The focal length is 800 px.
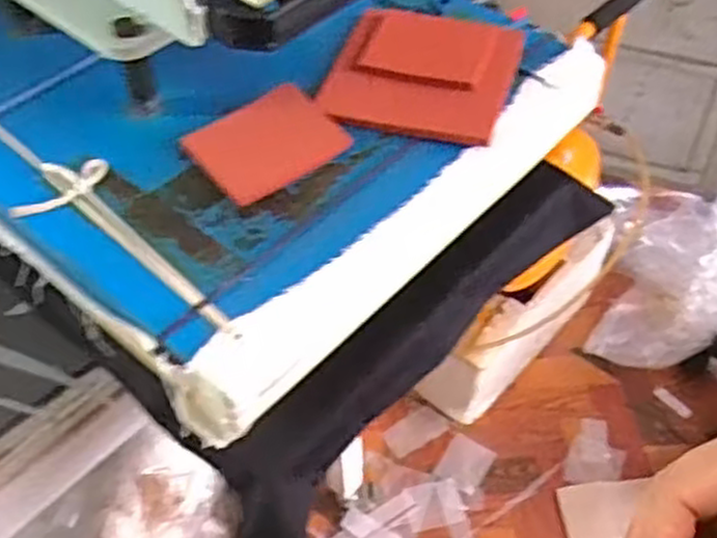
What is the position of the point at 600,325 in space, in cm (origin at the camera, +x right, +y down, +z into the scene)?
(51.3, 12.0, 168.5)

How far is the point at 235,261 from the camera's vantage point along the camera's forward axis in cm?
50.7

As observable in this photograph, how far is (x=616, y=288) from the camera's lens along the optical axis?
1.68 meters

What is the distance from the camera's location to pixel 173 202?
0.54 meters

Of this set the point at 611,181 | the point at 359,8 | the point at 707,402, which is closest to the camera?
the point at 359,8

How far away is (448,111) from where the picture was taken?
0.58m

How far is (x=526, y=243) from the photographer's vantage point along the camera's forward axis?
697 mm

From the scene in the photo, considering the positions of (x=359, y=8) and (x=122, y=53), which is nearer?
(x=122, y=53)

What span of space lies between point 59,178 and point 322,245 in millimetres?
186

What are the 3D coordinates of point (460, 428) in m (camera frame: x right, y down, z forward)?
(0.193, 0.302, 1.521)

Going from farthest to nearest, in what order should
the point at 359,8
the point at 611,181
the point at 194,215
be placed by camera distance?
the point at 611,181, the point at 359,8, the point at 194,215

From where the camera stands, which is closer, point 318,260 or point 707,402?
point 318,260

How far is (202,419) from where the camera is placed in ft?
1.57

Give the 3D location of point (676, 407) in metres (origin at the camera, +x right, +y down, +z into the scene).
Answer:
(0.616, 0.269, 1.534)

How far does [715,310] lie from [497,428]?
0.47 metres

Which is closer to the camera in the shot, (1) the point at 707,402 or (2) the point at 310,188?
(2) the point at 310,188

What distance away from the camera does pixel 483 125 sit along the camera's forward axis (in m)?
0.57

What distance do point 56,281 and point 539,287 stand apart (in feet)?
3.54

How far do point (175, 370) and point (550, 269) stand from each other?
1100mm

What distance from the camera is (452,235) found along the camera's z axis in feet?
1.85

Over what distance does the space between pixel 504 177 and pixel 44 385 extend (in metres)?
0.44

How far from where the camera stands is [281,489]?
55.8cm

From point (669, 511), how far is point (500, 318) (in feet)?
3.71
